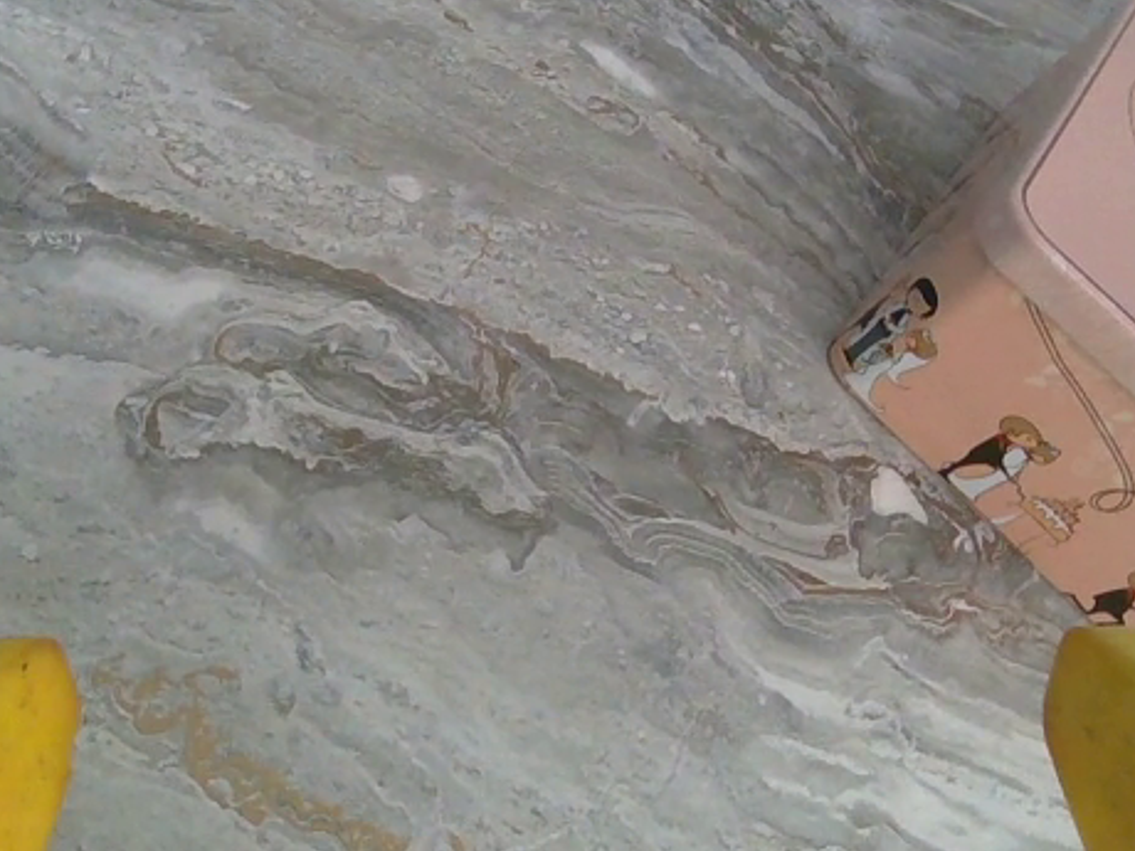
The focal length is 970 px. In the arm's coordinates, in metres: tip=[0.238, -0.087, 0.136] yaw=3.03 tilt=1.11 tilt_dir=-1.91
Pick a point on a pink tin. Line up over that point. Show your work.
Pink tin: at (1086, 341)
Going straight down, the gripper lands at: (286, 844)
Offset right in the picture ≈ 0.180 m
Offset up in the picture ≈ 0.122 m
Picture right, in the arm's axes = (cos(yaw), sin(yaw)) = (cos(3.03), sin(3.03)) = (-0.994, 0.111)
Picture up, in the arm's axes = (-sin(yaw), cos(yaw)) = (-0.111, -0.994)
Move = offset right × picture right + offset up × picture up = 0.180 × (-0.994, 0.111) + 0.122 × (-0.111, -0.994) = (-0.192, -0.101) m
Target = tip + move = (0.238, -0.087) + (-0.192, -0.101) = (0.046, -0.188) m
Distance to move = √((-0.192)² + (-0.101)²) = 0.217 m
Lined up to begin with (within 0.02 m)? 0.217 ≥ 0.02, so no
